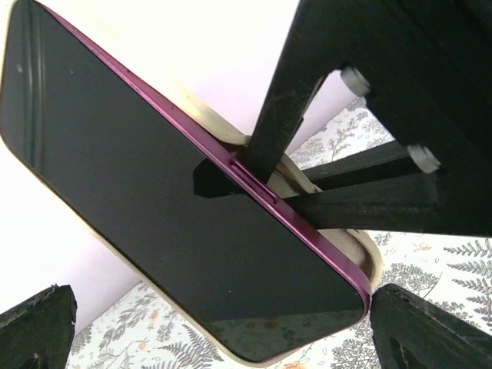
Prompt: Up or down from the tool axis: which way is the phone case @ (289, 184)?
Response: Move up.

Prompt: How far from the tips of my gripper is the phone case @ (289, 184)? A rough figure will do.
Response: About 4 centimeters straight-line.

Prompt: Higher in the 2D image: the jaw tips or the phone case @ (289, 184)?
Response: In the 2D image, the phone case @ (289, 184) appears higher than the jaw tips.

